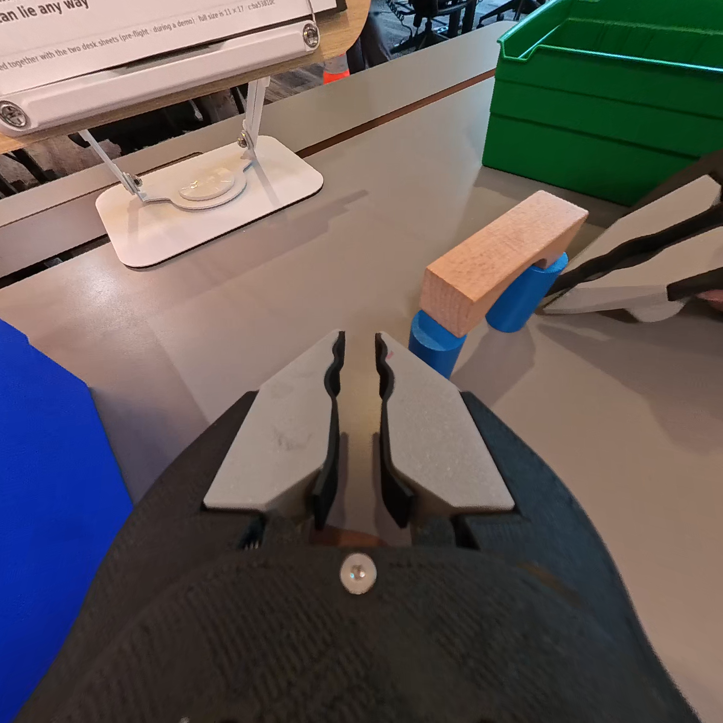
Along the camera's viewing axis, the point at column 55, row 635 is 9.0 cm out.
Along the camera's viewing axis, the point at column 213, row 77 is 20.2 cm out.
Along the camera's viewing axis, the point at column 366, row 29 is 168.5 cm out.
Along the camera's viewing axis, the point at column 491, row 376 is 21.0 cm out.
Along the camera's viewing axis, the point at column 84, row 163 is 195.2 cm out.
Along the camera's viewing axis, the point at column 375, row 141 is 38.9 cm out.
